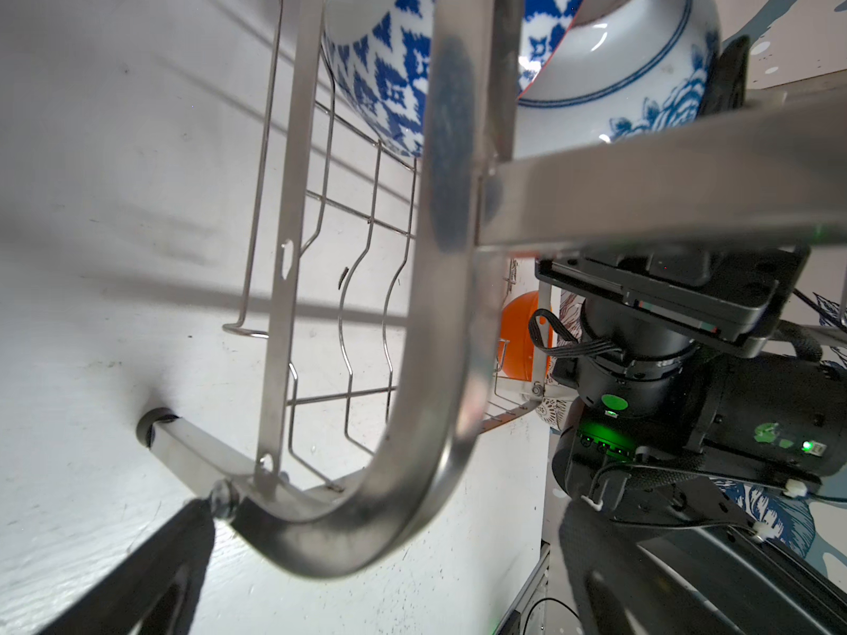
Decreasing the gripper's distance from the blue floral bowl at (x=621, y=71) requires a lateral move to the right.
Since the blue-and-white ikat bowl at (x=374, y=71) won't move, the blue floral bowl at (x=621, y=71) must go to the left in the image to meet it.
